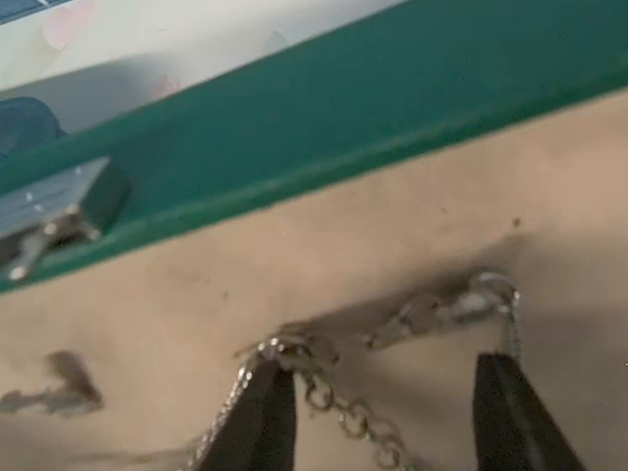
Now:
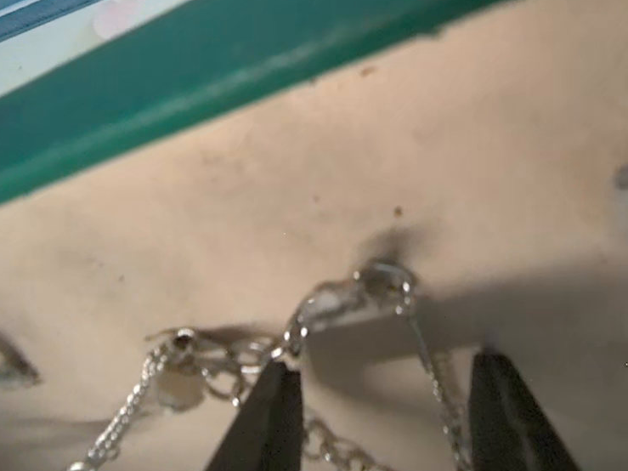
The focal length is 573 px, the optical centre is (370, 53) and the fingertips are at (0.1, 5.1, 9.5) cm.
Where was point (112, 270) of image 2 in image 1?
[218, 287]
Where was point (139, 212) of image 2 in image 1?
[266, 228]
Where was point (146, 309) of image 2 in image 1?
[242, 324]
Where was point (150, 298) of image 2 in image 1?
[250, 313]
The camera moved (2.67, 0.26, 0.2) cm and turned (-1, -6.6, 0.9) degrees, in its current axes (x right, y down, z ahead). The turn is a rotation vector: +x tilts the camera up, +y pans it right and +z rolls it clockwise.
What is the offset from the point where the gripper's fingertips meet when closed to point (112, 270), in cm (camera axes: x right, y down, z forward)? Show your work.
Same point in image 1: (218, 287)
Lens distortion: small
With the camera's turn undone = (218, 287) rotated by (1, 6.6, -0.9) degrees = (291, 272)
Disparity in x = 291 - 112 = 179 px
Pixels from centre = 291 - 370 = -79 px
Depth = (focal length · move right - pixels from centre · move ahead) / disparity = (573 · 2.67 - (-79) · 0.2) / 179 = (1529.91 - (-15.8)) / 179 = 1545.71 / 179 = 8.6 cm
Right of the camera ≈ -3.9 cm
Down from the camera ≈ 3.1 cm
From the fingertips = (right, down, depth) - fingertips = (-3.9, 3.1, 8.6) - (0.1, 5.1, 9.5) = (-4.0, -2.0, -0.9) cm
If I closed now, would that point be between the fingertips? no
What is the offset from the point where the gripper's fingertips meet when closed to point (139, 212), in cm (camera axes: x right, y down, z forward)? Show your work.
Same point in image 1: (266, 228)
Lens distortion: small
With the camera's turn undone = (266, 228) rotated by (1, 6.6, -0.9) degrees = (336, 216)
Disparity in x = 336 - 139 = 197 px
Pixels from centre = 336 - 370 = -34 px
Depth = (focal length · move right - pixels from centre · move ahead) / disparity = (573 · 2.67 - (-34) · 0.2) / 197 = (1529.91 - (-6.8)) / 197 = 1536.71 / 197 = 7.8 cm
Right of the camera ≈ -3.2 cm
Down from the camera ≈ 2.0 cm
From the fingertips = (right, down, depth) - fingertips = (-3.2, 2.0, 7.8) - (0.1, 5.1, 9.5) = (-3.3, -3.1, -1.7) cm
If I closed now, would that point be between the fingertips? no
